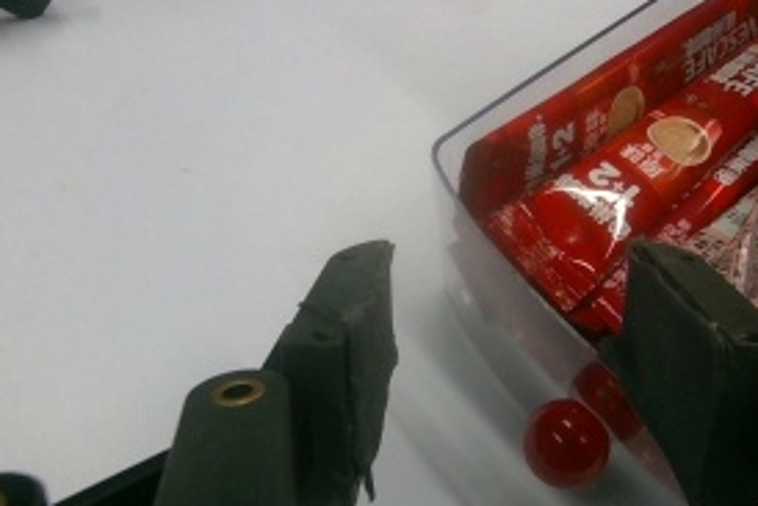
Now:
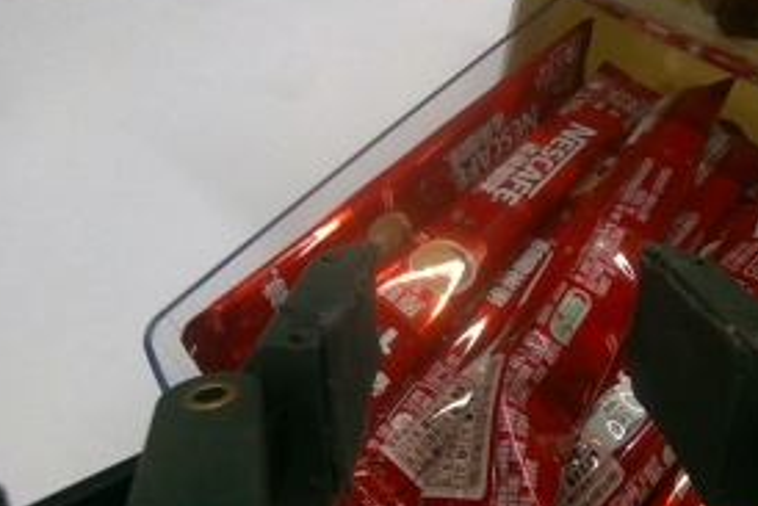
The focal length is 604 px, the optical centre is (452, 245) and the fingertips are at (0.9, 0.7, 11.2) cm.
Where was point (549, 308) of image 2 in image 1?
out of view
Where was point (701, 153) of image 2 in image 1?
out of view
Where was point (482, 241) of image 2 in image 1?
[717, 123]
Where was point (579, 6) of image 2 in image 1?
out of view
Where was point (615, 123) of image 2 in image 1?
out of view
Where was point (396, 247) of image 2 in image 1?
[632, 120]
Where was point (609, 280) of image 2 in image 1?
out of view
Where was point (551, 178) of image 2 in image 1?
out of view
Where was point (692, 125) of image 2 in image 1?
out of view
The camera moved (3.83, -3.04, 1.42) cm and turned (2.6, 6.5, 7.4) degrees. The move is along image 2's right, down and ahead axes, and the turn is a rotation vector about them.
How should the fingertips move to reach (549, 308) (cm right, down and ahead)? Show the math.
Same point in image 1: out of view, so can't triangulate
Depth by eye ≈ 12.5 cm
Right of the camera = (x - centre x) · depth / focal length = (549 - 452) · 12.5 / 604 = 2.0 cm
Down from the camera = (y - centre y) · depth / focal length = (308 - 245) · 12.5 / 604 = 1.3 cm
From the fingertips = (right, down, depth) - fingertips = (2.0, 1.3, 12.5) - (0.9, 0.7, 11.2) = (1.1, 0.6, 1.3) cm
Between the fingers? maybe
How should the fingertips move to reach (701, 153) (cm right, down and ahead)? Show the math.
Same point in image 1: out of view, so can't triangulate
Depth by eye ≈ 15.7 cm
Right of the camera = (x - centre x) · depth / focal length = (701 - 452) · 15.7 / 604 = 6.5 cm
Down from the camera = (y - centre y) · depth / focal length = (153 - 245) · 15.7 / 604 = -2.4 cm
From the fingertips = (right, down, depth) - fingertips = (6.5, -2.4, 15.7) - (0.9, 0.7, 11.2) = (5.6, -3.1, 4.5) cm
Between the fingers? no
